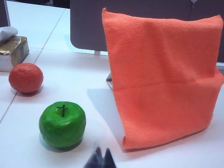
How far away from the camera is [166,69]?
336 mm

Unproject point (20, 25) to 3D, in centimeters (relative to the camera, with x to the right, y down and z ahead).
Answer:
(-42.8, -27.5, 83.8)

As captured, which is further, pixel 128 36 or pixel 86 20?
pixel 86 20

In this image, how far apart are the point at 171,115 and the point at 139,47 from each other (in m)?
0.159

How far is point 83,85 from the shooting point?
498mm

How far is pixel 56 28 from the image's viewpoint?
873mm

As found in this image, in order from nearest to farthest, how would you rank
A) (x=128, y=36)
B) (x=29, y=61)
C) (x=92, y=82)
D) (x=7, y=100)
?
1. (x=128, y=36)
2. (x=7, y=100)
3. (x=92, y=82)
4. (x=29, y=61)

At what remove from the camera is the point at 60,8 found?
3.997ft

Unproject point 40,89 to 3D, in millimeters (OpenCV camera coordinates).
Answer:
(-184, 15, 460)

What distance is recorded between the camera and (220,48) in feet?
2.330

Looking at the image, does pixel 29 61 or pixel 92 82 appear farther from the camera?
pixel 29 61

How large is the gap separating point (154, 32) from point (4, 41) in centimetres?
44.6

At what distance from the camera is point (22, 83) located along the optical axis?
1.322 ft

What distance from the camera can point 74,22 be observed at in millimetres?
603

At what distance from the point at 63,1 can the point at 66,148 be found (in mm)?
3490

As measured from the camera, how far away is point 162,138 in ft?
1.125

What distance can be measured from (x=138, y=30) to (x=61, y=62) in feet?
1.188

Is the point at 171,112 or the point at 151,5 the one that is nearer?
the point at 171,112

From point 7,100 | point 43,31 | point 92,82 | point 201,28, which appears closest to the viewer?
point 201,28

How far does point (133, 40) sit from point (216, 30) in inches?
7.63

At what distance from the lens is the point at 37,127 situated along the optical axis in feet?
1.172

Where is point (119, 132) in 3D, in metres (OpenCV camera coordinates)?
(0.017, 0.105, 0.371)

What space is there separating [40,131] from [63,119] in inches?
1.77
